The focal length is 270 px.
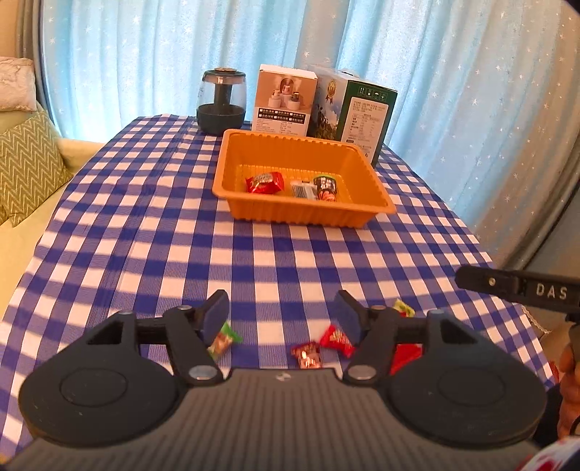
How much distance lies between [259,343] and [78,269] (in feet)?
0.83

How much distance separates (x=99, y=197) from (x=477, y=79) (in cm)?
113.1

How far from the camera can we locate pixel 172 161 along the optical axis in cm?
50.7

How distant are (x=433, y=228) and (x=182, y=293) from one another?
469 mm

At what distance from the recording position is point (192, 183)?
45.5 centimetres

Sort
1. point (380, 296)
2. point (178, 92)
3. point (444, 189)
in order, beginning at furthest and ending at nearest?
point (444, 189), point (178, 92), point (380, 296)

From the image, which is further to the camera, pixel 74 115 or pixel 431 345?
pixel 74 115

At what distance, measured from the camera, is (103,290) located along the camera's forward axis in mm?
267

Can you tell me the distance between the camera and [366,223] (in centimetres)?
45.9

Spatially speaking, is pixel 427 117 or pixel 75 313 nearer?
pixel 75 313

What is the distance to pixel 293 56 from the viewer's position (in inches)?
30.88

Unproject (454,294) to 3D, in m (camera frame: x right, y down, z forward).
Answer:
(0.270, 0.102, 0.355)

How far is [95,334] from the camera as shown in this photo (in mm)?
69

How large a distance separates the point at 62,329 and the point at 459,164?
3.887 feet

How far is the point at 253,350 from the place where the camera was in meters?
0.26

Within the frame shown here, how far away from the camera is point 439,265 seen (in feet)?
1.32

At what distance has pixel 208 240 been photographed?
1.198 feet

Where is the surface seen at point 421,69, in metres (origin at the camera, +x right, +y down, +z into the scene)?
(0.483, -0.556, 0.724)

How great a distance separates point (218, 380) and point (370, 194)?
0.44m

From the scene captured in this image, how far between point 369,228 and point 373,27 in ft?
2.23

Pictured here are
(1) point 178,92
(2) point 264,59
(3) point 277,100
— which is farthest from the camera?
(1) point 178,92

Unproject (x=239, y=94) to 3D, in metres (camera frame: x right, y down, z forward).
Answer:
(-0.107, -0.335, 0.605)

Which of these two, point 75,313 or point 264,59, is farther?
point 264,59
